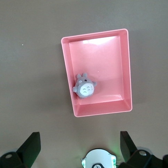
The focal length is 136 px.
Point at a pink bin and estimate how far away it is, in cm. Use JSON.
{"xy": [123, 70], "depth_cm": 58.8}
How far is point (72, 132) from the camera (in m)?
0.704
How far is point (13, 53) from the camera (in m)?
0.597
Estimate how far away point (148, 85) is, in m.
0.624
